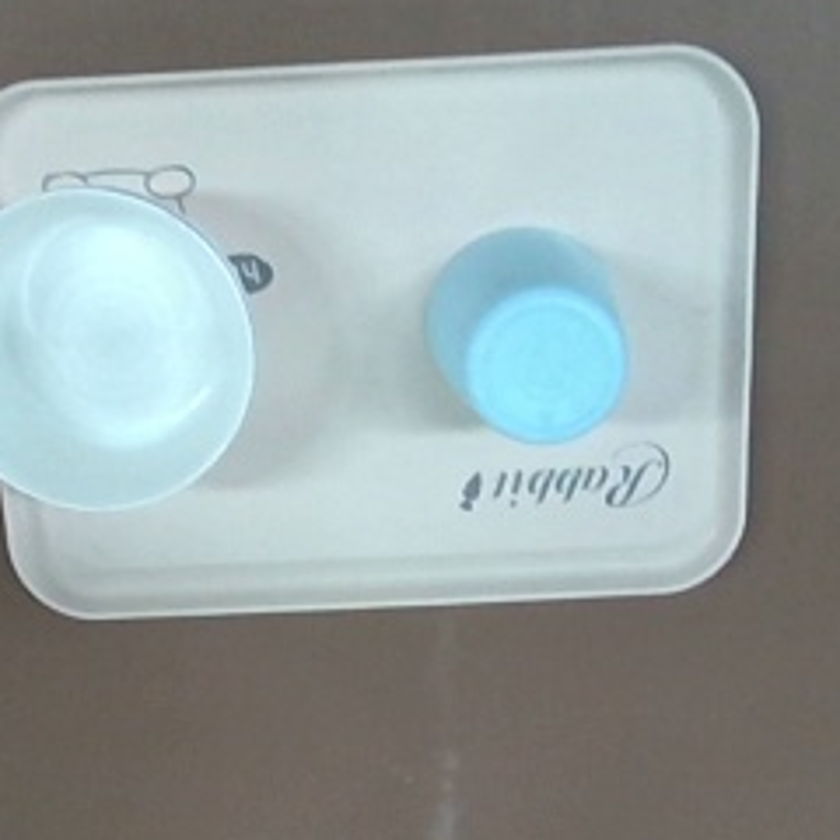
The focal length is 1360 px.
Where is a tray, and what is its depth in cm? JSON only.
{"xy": [362, 491], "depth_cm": 56.7}
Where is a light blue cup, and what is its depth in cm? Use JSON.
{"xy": [526, 327], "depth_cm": 44.6}
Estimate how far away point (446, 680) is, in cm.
59.3
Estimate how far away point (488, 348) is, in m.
0.451
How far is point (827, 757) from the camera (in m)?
0.601
